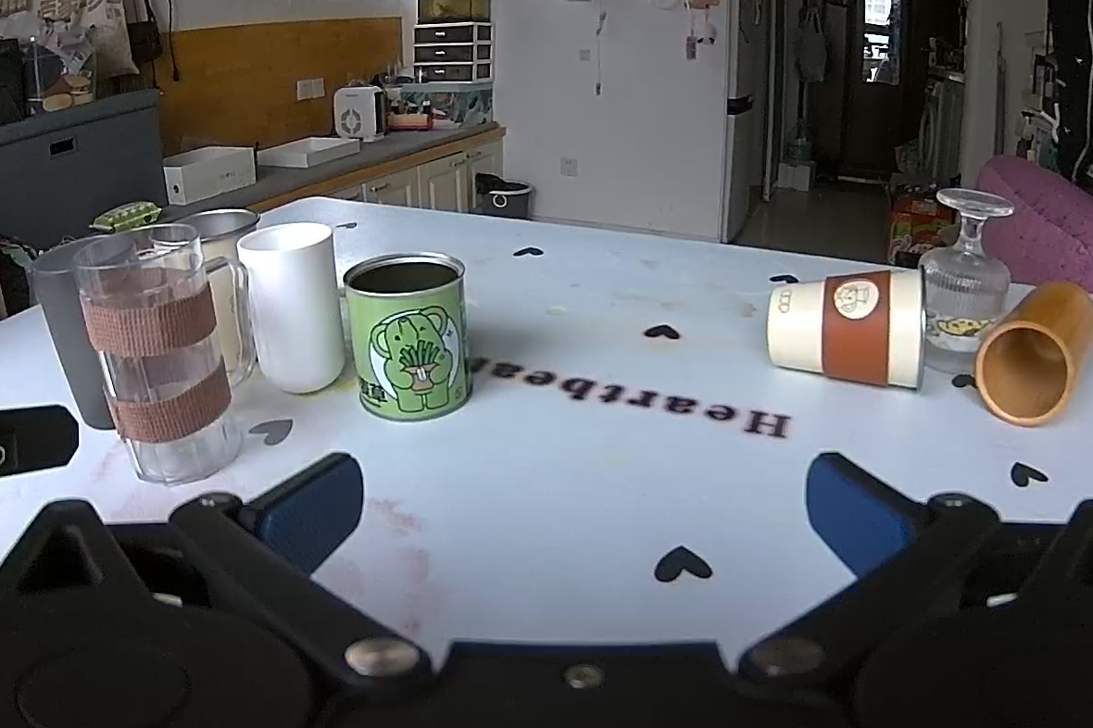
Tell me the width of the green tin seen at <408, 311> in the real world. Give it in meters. 0.064 m
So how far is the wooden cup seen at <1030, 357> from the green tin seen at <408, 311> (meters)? 0.390 m
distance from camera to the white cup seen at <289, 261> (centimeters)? 36.5 cm
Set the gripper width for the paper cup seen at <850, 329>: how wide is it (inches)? 2.5 in
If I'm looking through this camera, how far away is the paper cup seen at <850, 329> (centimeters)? 39.0 cm
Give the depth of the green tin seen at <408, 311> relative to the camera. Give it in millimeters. 357 mm
